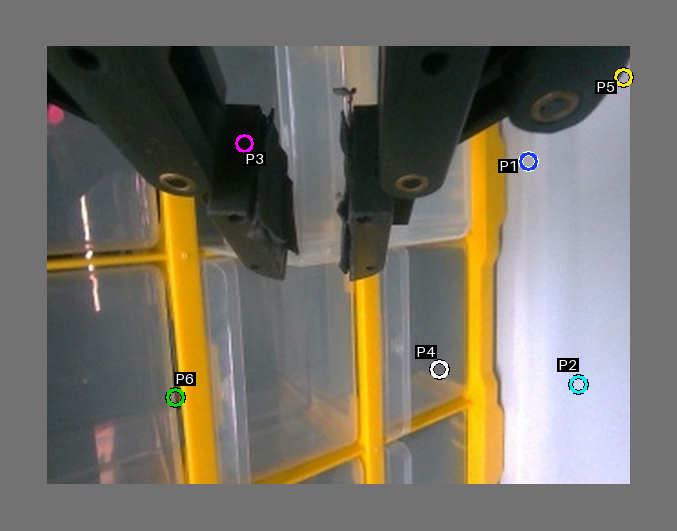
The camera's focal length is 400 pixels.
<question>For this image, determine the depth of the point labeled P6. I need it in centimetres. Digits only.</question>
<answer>17.9</answer>
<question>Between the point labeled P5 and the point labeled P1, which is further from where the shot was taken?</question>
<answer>point labeled P1</answer>
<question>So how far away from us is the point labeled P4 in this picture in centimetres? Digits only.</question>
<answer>26.4</answer>
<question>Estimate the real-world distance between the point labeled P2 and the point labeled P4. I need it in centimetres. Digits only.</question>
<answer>8.5</answer>
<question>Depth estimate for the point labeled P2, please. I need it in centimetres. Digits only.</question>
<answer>23.7</answer>
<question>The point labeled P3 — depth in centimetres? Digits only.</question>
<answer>7.9</answer>
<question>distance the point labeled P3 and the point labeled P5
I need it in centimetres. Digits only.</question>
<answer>22.2</answer>
